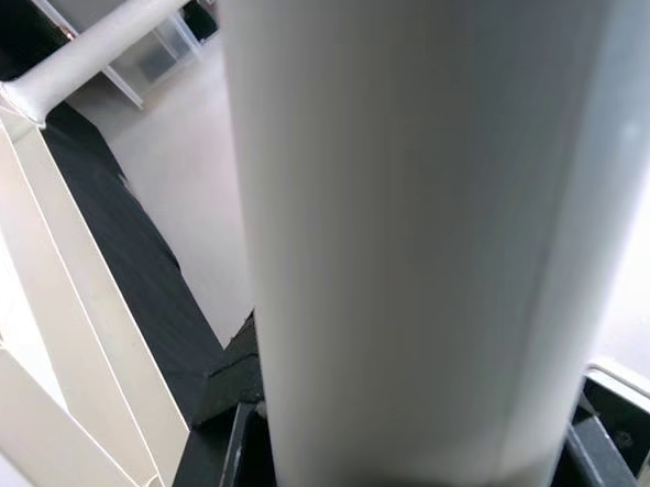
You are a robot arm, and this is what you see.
Query: At what distance from the camera does the leg at pixel (421, 227) appear? Round it.
Result: 4 cm
Query: The spot at (12, 385) is how far from the spot at (366, 88)? Round it.
Result: 25 cm
Query: Report the depth value at the spot at (12, 385). Round it.
Result: 22 cm
Query: What depth would a depth sensor at the camera report for the spot at (245, 345)? Round it.
Result: 8 cm
Query: In terms of distance from the camera, does the spot at (232, 395) exceed the spot at (113, 308)? Answer yes or no.
Result: no
Query: how about the spot at (84, 261), is it farther than 26 cm from the camera
Answer yes or no.
Result: yes
Query: I wonder if the spot at (366, 88) is further away from the camera than the spot at (273, 471). Answer yes or no.
Result: no
